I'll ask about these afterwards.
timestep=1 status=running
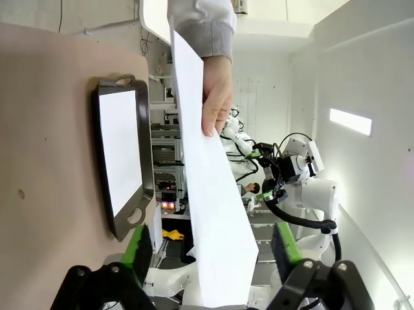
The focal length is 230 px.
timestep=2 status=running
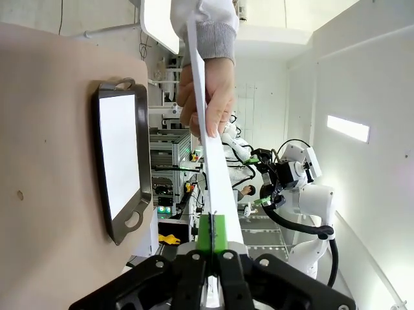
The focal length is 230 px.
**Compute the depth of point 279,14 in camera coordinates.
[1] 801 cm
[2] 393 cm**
[2]

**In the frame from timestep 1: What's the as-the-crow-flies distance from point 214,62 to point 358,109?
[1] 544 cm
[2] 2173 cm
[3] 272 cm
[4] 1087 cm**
[3]

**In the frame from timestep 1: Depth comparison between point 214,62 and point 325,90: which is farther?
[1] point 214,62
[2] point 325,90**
[2]

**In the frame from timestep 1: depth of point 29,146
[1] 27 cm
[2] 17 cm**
[1]

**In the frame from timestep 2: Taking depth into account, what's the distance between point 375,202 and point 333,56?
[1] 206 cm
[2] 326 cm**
[1]

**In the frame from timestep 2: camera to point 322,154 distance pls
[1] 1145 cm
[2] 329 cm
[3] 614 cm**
[2]

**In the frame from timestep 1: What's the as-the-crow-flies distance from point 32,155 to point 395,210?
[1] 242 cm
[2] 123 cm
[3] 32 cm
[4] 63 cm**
[1]

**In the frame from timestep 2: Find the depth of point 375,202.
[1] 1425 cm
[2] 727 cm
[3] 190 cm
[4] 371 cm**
[3]

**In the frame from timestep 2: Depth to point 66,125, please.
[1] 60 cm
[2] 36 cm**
[2]

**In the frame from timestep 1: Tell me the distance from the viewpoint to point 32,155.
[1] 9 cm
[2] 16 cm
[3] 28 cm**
[3]

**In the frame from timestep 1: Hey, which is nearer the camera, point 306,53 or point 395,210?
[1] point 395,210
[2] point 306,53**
[1]

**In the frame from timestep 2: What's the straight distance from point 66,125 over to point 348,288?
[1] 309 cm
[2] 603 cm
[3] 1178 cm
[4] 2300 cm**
[1]

